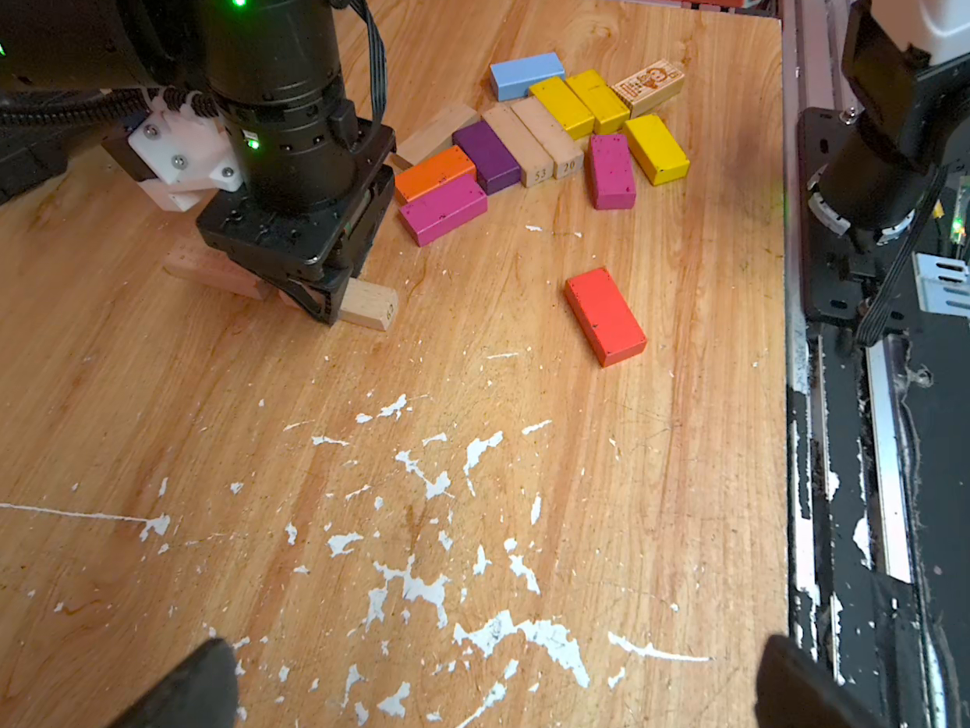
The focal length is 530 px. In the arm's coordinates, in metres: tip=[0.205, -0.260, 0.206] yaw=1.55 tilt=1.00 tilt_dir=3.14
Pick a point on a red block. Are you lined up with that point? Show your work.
Red block: at (603, 316)
Going straight down, the gripper lands at: (510, 681)
Gap right in the image ≈ 0.065 m
Gap up in the image ≈ 0.194 m
Image right, in the arm's axes = (cos(yaw), sin(yaw)) = (cos(1.55), sin(1.55)) = (0.021, 1.000)
Image up, in the arm's axes = (-sin(yaw), cos(yaw)) = (-1.000, 0.021)
Move = gap right * image right + gap up * image up = 0.065 * (0.021, 1.000) + 0.194 * (-1.000, 0.021) = (-0.193, 0.069) m
New position = tip + move = (0.205, -0.260) + (-0.193, 0.069) = (0.012, -0.191) m
Length of the move = sqrt((-0.193)^2 + 0.069^2) = 0.205 m
Lined up (within 0.02 m)? 0.205 >= 0.02, so no
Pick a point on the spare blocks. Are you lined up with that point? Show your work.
Spare blocks: at (550, 132)
Going straight down, the gripper lands at: (510, 681)
Gap right in the image ≈ 0.040 m
Gap up in the image ≈ 0.359 m
Image right, in the arm's axes = (cos(yaw), sin(yaw)) = (cos(1.55), sin(1.55)) = (0.021, 1.000)
Image up, in the arm's axes = (-sin(yaw), cos(yaw)) = (-1.000, 0.021)
Move = gap right * image right + gap up * image up = 0.040 * (0.021, 1.000) + 0.359 * (-1.000, 0.021) = (-0.358, 0.048) m
New position = tip + move = (0.205, -0.260) + (-0.358, 0.048) = (-0.153, -0.212) m
Length of the move = sqrt((-0.358)^2 + 0.048^2) = 0.361 m
Lined up (within 0.02 m)? 0.361 >= 0.02, so no
